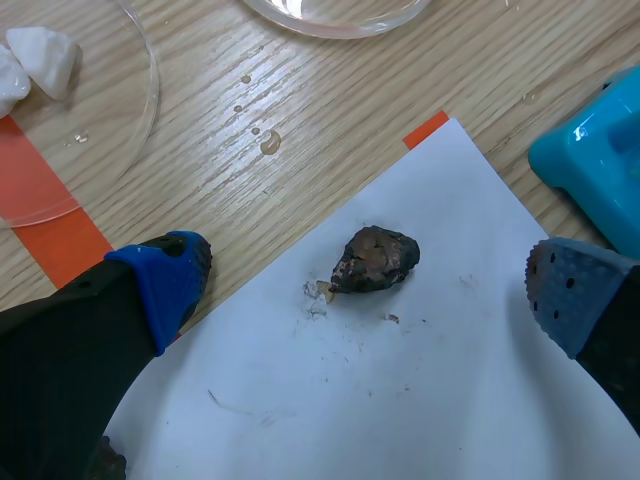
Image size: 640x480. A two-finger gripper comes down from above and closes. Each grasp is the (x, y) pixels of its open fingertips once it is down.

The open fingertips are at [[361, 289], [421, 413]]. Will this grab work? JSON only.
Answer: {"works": false, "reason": "finger_hits_object"}

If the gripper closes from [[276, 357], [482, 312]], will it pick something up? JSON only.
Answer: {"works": false, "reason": "misses"}

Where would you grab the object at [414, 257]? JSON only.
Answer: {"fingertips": [[340, 203], [401, 320]]}

